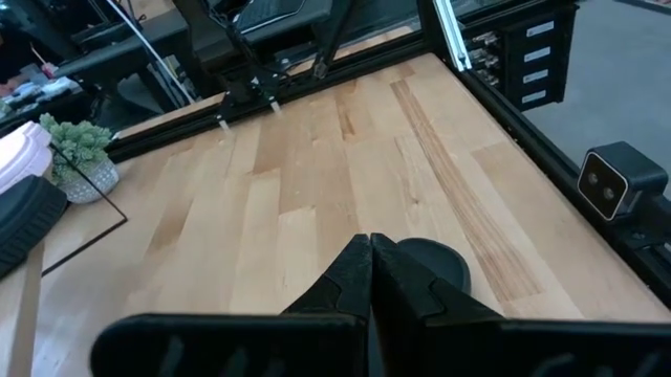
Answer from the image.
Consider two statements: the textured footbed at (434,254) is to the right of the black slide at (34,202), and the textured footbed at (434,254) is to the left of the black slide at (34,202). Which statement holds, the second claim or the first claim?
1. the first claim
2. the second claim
1. the first claim
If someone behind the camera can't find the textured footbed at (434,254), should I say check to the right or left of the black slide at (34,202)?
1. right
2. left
1. right
